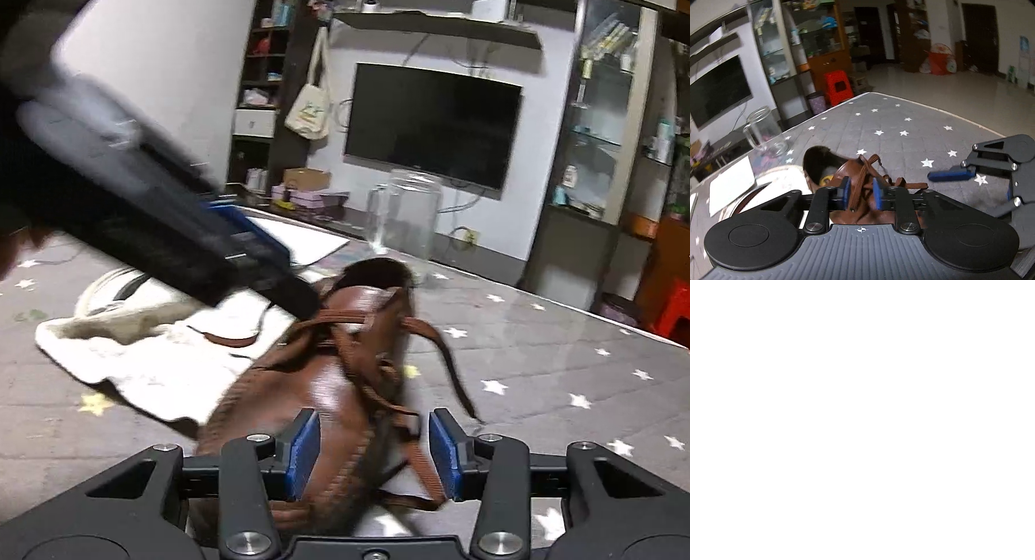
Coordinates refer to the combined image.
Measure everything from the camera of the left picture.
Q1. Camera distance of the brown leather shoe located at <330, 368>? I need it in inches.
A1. The camera is 9.0 in from the brown leather shoe located at <330, 368>.

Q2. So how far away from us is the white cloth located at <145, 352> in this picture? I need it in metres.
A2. Depth: 0.327 m.

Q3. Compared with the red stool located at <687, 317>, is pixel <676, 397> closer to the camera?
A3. yep

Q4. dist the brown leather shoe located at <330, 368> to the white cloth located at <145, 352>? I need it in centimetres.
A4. I get 18.5 cm.

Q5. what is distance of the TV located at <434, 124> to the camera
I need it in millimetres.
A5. Depth: 2346 mm.

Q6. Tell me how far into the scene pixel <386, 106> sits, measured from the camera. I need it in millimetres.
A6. 2455 mm from the camera.

